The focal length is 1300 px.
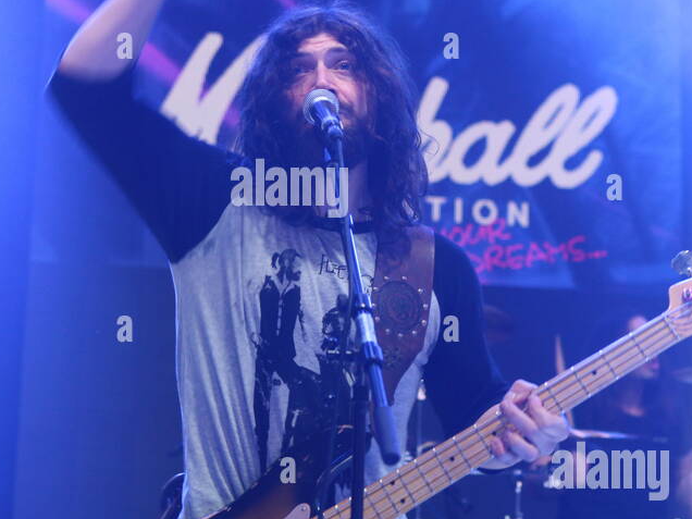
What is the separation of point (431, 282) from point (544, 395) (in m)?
0.48

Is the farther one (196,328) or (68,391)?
(68,391)

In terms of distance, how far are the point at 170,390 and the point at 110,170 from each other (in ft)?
5.52

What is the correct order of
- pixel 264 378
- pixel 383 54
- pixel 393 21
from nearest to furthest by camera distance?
pixel 264 378
pixel 383 54
pixel 393 21

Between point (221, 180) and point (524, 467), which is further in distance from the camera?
point (524, 467)

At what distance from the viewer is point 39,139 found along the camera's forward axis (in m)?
5.48

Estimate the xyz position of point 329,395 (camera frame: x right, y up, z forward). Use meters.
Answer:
(-0.05, -0.39, 3.75)

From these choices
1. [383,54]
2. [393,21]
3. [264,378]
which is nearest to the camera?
[264,378]

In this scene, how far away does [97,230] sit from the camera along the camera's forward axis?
549cm

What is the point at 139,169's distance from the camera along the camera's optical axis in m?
3.95

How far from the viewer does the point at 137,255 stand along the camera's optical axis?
5479 millimetres

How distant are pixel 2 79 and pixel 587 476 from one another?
2909 millimetres

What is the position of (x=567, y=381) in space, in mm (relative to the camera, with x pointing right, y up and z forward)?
(674, -371, 4000)

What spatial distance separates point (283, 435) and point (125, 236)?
201cm

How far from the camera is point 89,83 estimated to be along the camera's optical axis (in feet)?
12.5

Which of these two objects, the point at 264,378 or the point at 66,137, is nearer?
the point at 264,378

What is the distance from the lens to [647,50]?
18.7ft

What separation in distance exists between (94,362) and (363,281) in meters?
1.89

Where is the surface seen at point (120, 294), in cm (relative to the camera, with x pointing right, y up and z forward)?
(-96, -15, 546)

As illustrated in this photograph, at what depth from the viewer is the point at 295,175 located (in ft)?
13.5

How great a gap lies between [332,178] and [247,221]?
0.66m

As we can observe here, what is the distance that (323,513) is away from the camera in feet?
11.3

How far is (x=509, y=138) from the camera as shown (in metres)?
5.59
